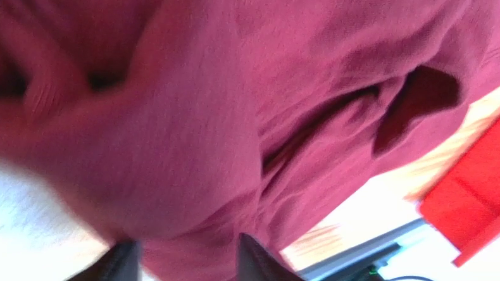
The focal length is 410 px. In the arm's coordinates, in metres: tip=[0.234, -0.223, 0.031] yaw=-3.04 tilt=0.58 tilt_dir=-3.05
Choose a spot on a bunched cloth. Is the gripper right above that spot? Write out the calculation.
Bunched cloth: pixel (160, 148)
Going straight down, the gripper lands at: (185, 238)
Offset right in the image ≈ -0.009 m
Offset up in the image ≈ 0.052 m
Image right, in the arm's axes = (cos(yaw), sin(yaw)) = (cos(-3.04), sin(-3.04)) = (-0.995, -0.101)
Image up, in the arm's axes = (-sin(yaw), cos(yaw)) = (0.101, -0.995)
Move = offset right * image right + offset up * image up = -0.009 * (-0.995, -0.101) + 0.052 * (0.101, -0.995) = (0.014, -0.051) m
New position = tip + move = (0.234, -0.223) + (0.014, -0.051) = (0.248, -0.274) m
Length of the move = sqrt(0.014^2 + (-0.051)^2) = 0.053 m
Lined up (within 0.02 m)? 0.053 >= 0.02, so no
